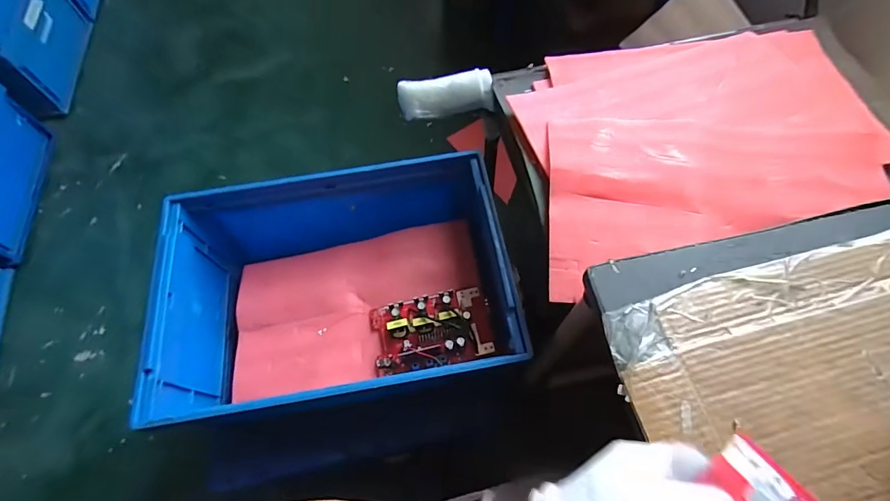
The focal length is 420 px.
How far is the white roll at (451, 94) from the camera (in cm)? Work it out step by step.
Edges: (398, 102), (492, 88)
Real size ≈ 16.0 cm
Size in pixels = √((492 − 398)² + (102 − 88)²) = 95 px
Distance from the camera = focal length × real size ÷ size in pixels = 420 × 16.0 ÷ 95 = 70.7 cm
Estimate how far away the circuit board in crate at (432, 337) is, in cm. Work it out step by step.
Edges: (370, 327), (489, 305)
Real size ≈ 20.9 cm
Size in pixels = √((489 − 370)² + (327 − 305)²) = 121 px
Distance from the camera = focal length × real size ÷ size in pixels = 420 × 20.9 ÷ 121 = 72.5 cm
